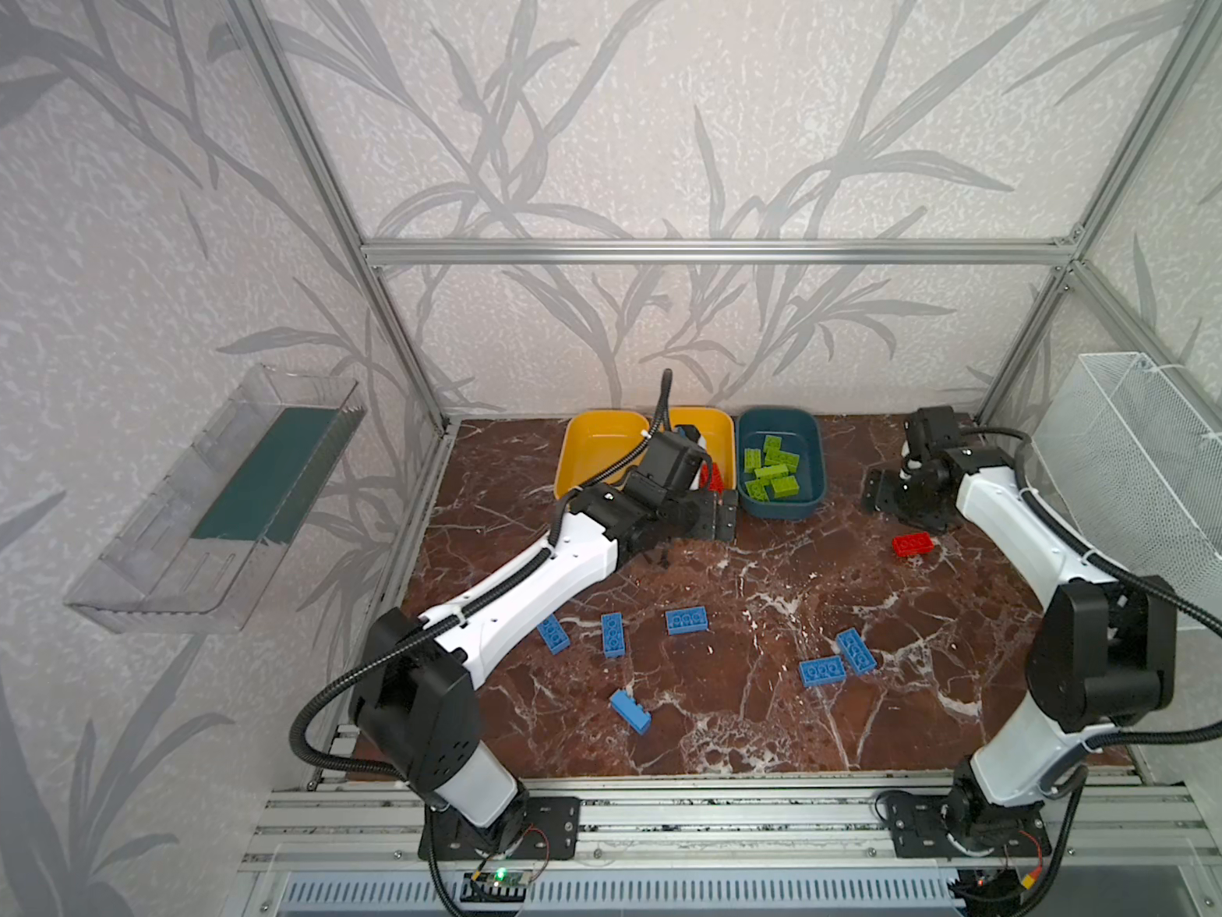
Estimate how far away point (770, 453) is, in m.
1.14
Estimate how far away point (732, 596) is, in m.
0.97
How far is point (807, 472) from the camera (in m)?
1.12
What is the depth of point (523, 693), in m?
0.87
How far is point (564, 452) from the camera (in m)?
1.09
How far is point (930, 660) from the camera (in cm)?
89.9
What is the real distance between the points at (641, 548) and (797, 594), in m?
0.46
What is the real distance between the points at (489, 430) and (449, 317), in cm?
24.9
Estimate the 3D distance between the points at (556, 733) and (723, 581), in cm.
35.1
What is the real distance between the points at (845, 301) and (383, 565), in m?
0.98
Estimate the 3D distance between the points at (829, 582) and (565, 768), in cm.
50.3
